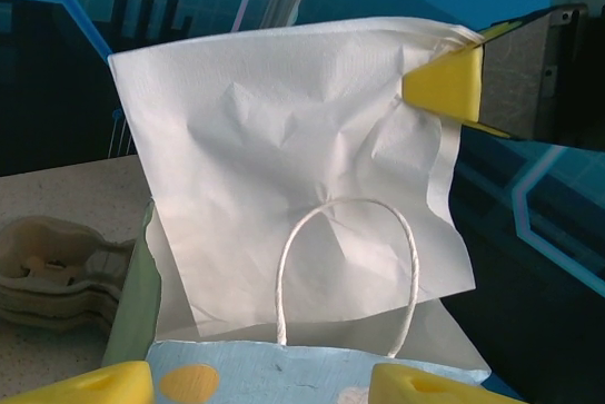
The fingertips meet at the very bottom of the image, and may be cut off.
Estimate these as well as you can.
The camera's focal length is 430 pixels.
To aim the arm at the white napkin at 258,126, jog it 0.2 centimetres to the left and 1.6 centimetres up.
Counting only the direction the gripper points, the white napkin at 258,126 is ahead of the jaw tips by 15.9 centimetres.
